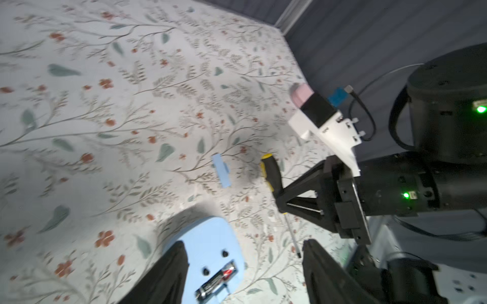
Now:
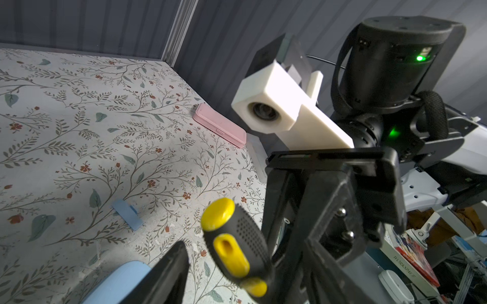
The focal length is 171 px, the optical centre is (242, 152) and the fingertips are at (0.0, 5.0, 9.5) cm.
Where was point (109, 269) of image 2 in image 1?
[199, 212]
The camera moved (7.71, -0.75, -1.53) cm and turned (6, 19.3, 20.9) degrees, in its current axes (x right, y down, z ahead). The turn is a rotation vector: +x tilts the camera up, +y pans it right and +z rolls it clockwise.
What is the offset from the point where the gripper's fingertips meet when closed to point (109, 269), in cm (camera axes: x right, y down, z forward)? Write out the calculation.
Match in image 1: (199, 212)
Lens distortion: small
Without the rotation = (199, 212) rotated by (-6, -19.3, -20.9) degrees = (161, 268)
Shift in x = 161 − 109 = 52 px
Pixels from centre = 161 − 242 = -81 px
Depth = (focal length × move right − pixels from centre × move ahead) / shift = (171 × 7.71 − (-81) × (-1.53)) / 52 = (1318.41 − 123.93) / 52 = 1194.48 / 52 = 23.0 cm
Right of the camera ≈ -18.1 cm
Down from the camera ≈ 14.9 cm
From the fingertips = (right, down, depth) − fingertips = (-18.1, 14.9, 23.0) − (0.0, 5.0, 9.5) = (-18.1, 9.9, 13.5) cm
Between the fingers? no
